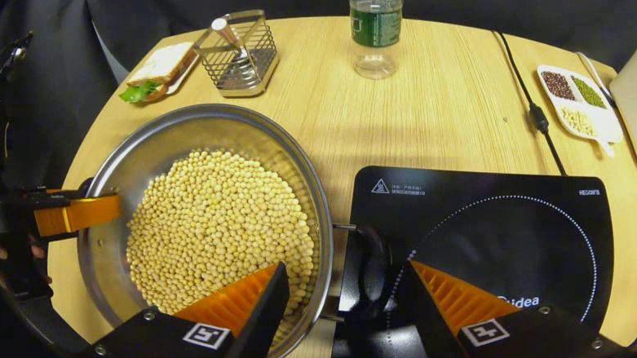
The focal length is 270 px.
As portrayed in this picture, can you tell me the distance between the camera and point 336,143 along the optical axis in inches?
11.13

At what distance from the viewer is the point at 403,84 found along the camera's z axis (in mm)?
310

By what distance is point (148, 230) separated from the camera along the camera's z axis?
0.221m

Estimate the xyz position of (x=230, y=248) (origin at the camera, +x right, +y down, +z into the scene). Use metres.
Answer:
(-0.075, 0.068, 0.205)

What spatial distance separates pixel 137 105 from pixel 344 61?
375 millimetres

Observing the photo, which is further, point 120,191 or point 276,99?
point 276,99

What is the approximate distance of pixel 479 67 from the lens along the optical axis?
31.0cm

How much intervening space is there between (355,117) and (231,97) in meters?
0.178

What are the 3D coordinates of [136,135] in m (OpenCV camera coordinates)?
(-0.180, -0.042, 0.206)

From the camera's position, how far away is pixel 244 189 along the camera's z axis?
0.752 ft

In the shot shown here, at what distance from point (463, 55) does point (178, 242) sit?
1.582ft

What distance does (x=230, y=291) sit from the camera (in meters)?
0.110

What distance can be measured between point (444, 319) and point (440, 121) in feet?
0.858

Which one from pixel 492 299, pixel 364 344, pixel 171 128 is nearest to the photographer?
pixel 492 299

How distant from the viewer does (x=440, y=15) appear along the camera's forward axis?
13.60 inches

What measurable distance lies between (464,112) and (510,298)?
9.76 inches

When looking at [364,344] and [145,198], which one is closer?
[364,344]

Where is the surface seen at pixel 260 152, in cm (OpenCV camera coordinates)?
(-5.1, -2.6, 22.2)

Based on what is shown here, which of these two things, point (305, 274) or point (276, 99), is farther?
point (276, 99)

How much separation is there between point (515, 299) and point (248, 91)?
0.391 meters

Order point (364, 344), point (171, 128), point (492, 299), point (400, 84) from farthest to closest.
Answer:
point (400, 84) > point (171, 128) > point (364, 344) > point (492, 299)

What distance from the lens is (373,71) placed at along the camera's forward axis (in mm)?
308

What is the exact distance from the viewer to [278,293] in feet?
0.401
